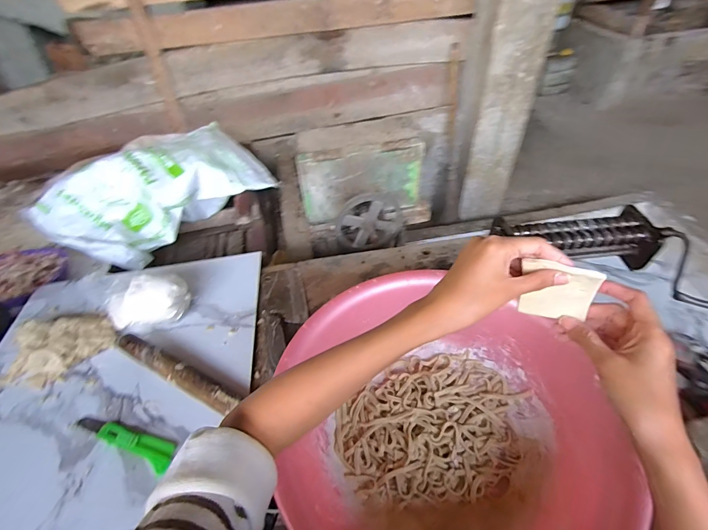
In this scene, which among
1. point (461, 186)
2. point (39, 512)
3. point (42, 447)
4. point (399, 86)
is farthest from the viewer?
point (461, 186)

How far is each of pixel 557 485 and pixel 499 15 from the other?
5.161ft

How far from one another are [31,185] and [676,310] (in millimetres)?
2768

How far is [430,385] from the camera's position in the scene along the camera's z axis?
54.5 cm

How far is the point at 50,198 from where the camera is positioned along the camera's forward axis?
1153 millimetres

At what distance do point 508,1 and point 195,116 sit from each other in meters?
1.307

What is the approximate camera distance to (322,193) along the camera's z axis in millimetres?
1083

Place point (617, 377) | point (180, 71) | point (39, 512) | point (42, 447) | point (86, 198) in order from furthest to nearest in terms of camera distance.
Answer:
point (180, 71)
point (86, 198)
point (42, 447)
point (39, 512)
point (617, 377)

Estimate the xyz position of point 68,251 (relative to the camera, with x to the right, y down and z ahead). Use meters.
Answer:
(-0.878, -0.040, 1.122)

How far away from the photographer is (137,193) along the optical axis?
1142mm

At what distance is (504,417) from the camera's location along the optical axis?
51.7 cm

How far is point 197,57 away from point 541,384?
161.9 cm

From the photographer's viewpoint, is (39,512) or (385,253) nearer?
(39,512)

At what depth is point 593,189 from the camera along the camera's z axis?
2.266 m

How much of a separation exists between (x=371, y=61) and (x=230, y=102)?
2.088ft

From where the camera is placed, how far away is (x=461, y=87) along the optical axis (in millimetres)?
1720

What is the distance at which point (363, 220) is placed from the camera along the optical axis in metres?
1.046

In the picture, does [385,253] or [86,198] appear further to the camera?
[86,198]

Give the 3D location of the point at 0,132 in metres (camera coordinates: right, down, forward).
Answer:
(-1.462, -0.549, 1.515)

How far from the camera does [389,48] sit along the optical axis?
1590 millimetres

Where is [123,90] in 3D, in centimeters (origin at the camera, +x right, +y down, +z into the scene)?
(-87.1, -65.5, 138.7)

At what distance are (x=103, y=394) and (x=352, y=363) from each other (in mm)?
515

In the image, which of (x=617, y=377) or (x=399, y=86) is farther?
(x=399, y=86)
